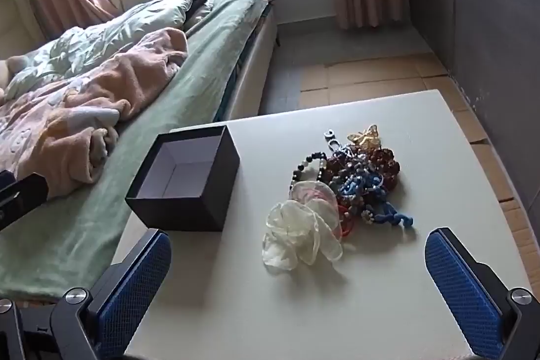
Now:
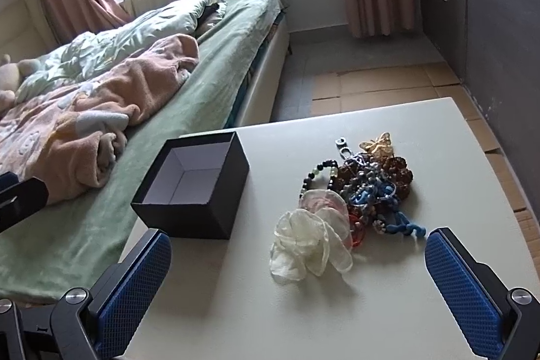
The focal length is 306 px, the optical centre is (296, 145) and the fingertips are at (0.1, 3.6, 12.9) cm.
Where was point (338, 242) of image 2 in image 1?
[328, 232]
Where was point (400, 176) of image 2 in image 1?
[388, 167]
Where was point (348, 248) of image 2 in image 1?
[338, 238]
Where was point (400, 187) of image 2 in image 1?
[388, 178]
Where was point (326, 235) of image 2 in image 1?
[316, 225]
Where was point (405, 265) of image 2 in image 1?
[393, 253]
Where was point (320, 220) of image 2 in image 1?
[310, 211]
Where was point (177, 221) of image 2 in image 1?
[171, 215]
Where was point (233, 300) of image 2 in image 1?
[228, 291]
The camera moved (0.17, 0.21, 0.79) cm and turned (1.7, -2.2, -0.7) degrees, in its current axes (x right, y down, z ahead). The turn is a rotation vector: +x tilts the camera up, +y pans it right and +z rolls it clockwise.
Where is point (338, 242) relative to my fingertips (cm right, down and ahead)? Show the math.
In image 1: (328, 232)
Lens distortion: small
Corrected for the turn = (328, 232) rotated by (-1.7, 2.2, 0.7) degrees = (339, 243)
Disparity in x = 339 - 338 = 1 px, too small to triangulate
Depth by eye: about 25.2 cm
Right of the camera: about 3.6 cm
Down from the camera: about 8.4 cm
Offset = (right, down, depth) - fingertips = (3.6, 8.4, 25.2) - (0.1, 3.6, 12.9) = (3.5, 4.8, 12.3) cm
Would the fingertips close on that exact spot? no
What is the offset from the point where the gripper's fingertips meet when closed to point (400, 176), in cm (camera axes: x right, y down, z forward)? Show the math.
In image 1: (388, 167)
Lens distortion: small
Corrected for the turn = (388, 167) rotated by (-1.7, 2.2, 0.7) degrees = (401, 178)
Disparity in y = 178 - 176 = 2 px, too small to triangulate
Depth by eye: about 30.5 cm
Right of the camera: about 10.9 cm
Down from the camera: about 3.2 cm
Offset = (right, down, depth) - fingertips = (10.9, 3.2, 30.5) - (0.1, 3.6, 12.9) = (10.8, -0.4, 17.6) cm
Would the fingertips close on that exact spot? no
